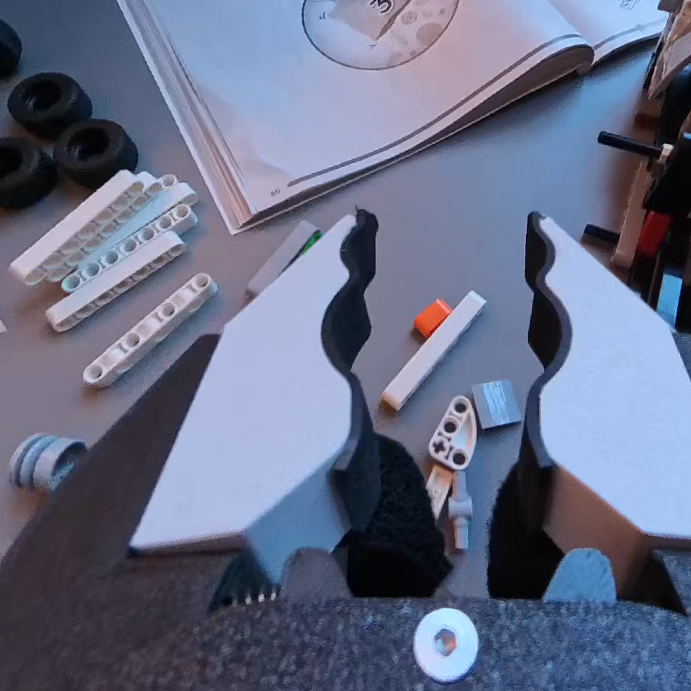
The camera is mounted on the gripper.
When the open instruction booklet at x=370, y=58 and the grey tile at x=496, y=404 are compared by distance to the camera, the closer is the grey tile.
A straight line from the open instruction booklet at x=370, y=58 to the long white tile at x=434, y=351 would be 15.5 centimetres long.
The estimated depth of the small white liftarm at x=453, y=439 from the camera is 18.7 centimetres.
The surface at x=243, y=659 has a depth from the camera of 5.6 centimetres.
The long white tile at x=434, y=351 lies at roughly 19.8 centimetres from the camera.
